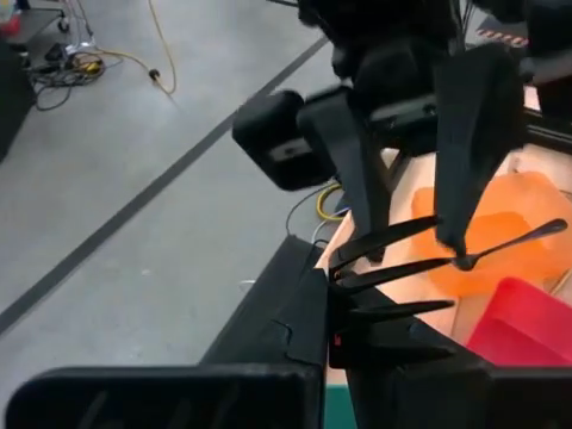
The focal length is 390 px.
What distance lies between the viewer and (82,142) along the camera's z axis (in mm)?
2041

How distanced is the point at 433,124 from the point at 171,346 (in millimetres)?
1293

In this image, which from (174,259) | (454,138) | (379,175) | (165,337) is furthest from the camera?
(174,259)

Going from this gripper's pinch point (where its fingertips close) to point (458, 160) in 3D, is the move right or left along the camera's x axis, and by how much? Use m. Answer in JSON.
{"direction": "right", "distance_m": 0.051}

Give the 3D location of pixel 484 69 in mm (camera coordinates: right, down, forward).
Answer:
(75, -55, 144)

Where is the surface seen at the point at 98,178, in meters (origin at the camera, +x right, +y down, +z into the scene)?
(-0.891, -0.173, 1.857)

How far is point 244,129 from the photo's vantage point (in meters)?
0.214

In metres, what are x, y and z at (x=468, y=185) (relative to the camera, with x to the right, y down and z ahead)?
(0.069, -0.011, 0.143)

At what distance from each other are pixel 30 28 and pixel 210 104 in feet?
5.070

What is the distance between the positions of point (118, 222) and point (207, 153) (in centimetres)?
54.6

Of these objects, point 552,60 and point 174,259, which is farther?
point 174,259

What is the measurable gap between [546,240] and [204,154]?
1684 mm

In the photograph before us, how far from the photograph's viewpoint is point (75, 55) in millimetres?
2587

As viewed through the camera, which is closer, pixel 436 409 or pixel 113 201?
pixel 436 409

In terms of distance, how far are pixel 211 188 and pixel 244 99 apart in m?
0.724

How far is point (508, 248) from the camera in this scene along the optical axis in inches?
18.69

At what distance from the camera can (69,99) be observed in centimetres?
230.8

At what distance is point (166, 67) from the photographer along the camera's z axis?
2515mm

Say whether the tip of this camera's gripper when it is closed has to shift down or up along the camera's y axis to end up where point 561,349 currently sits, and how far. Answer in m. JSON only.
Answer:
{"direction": "down", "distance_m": 0.122}

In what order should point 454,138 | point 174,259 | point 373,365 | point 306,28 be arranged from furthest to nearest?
point 306,28, point 174,259, point 454,138, point 373,365

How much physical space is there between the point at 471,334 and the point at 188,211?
142.2 cm

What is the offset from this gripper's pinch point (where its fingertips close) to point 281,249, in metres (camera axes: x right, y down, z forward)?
(-0.023, 0.064, 0.823)

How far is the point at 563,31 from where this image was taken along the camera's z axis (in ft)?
0.478

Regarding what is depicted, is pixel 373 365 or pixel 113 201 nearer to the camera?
pixel 373 365

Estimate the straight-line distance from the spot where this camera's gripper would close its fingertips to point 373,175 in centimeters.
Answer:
8.2

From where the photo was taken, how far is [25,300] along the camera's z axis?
56.48 inches

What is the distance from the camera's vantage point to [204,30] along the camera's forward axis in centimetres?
284.6
